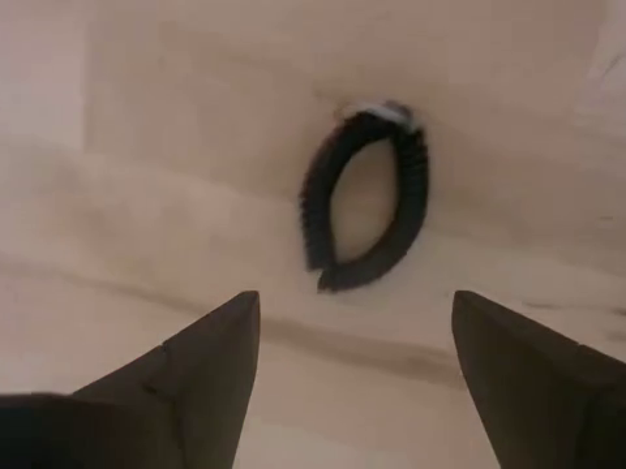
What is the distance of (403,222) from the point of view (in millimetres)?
152

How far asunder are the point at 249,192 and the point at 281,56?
1.92 inches

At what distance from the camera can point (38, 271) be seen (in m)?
0.178

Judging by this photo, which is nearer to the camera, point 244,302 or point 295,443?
point 244,302

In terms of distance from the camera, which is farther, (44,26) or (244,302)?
(44,26)

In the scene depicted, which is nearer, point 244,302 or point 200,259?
point 244,302

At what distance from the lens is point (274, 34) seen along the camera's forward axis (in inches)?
5.59

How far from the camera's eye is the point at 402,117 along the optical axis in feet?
0.475

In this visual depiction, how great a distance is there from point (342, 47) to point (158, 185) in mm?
84

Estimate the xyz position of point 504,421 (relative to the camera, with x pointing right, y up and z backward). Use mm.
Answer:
(38, -37, -82)

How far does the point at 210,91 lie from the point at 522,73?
106 mm

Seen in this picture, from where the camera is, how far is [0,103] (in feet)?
0.521

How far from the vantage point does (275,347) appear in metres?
0.176

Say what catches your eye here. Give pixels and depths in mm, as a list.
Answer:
- black spring keychain (364,199): 155 mm

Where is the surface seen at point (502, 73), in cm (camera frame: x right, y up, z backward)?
(6.2, 5.3, -13.7)

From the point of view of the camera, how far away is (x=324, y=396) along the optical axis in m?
0.180

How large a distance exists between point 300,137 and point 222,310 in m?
0.079

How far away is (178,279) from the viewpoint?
0.563ft
